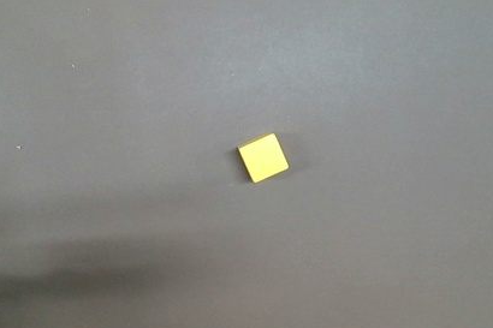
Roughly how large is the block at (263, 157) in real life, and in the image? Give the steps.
Actual size ≈ 5.2 cm
Endpoints: (255, 139), (272, 176)
Size in pixels = sqrt((272 - 255)^2 + (176 - 139)^2) = 41 px
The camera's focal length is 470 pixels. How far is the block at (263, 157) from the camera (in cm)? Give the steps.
Distance = focal length * actual size / size in pixels = 470 * 5.2 / 41 = 59.6 cm
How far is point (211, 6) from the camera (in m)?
0.620
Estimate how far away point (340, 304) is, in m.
0.690
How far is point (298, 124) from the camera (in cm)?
64.7
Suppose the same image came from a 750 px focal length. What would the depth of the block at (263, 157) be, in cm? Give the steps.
Distance = focal length * actual size / size in pixels = 750 * 5.2 / 41 = 95.1 cm
